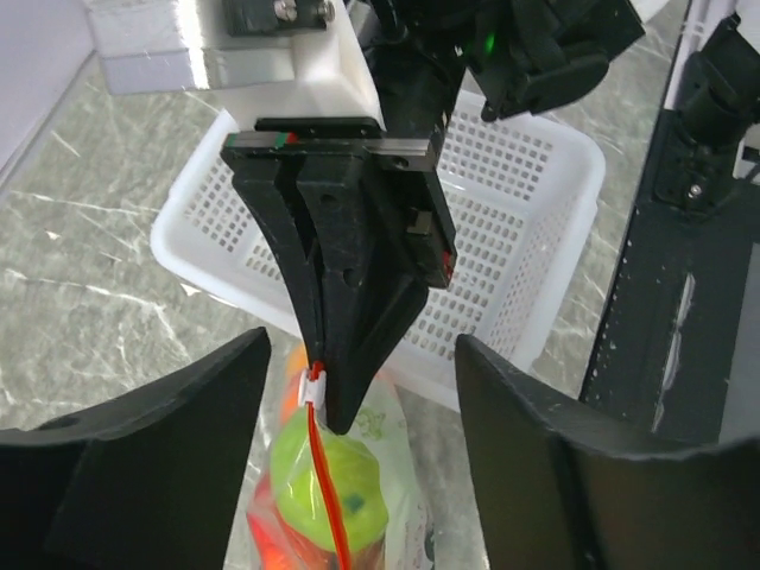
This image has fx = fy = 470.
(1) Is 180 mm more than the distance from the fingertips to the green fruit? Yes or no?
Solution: Yes
